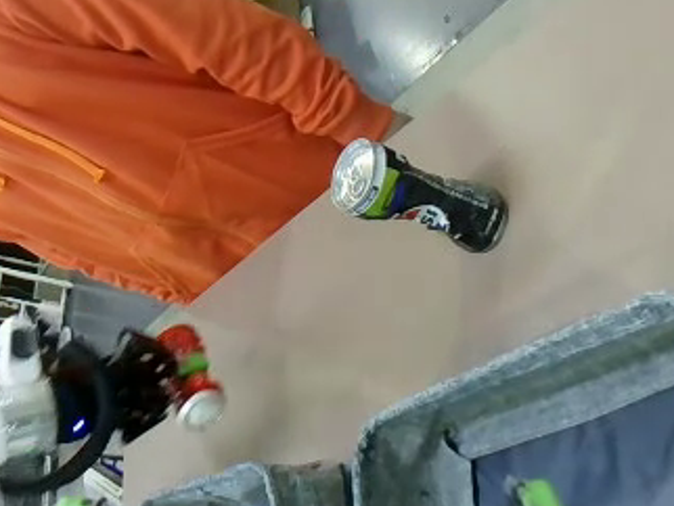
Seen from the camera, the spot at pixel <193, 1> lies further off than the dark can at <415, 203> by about 31 centimetres.
